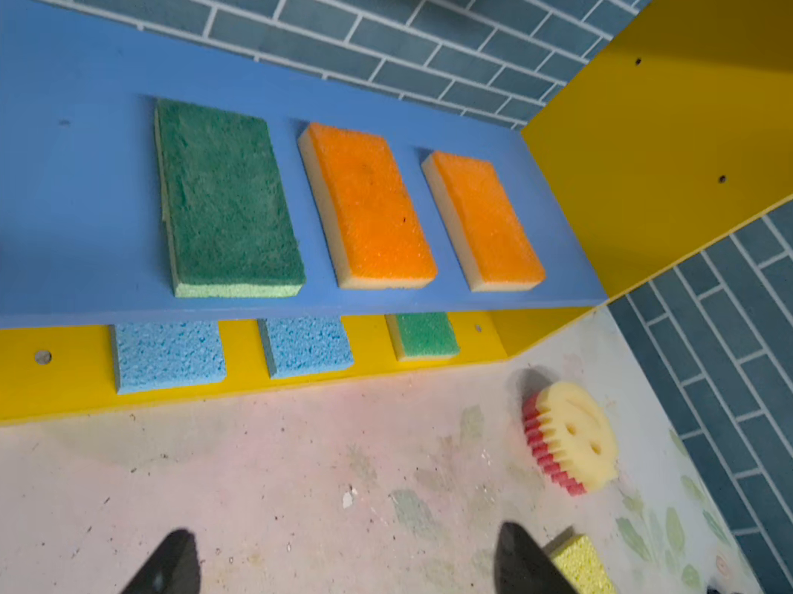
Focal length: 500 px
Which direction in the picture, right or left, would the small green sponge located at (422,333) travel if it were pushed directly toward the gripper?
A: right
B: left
B
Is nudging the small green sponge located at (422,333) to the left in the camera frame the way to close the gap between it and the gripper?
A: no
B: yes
B
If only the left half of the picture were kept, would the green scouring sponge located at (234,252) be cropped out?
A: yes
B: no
B
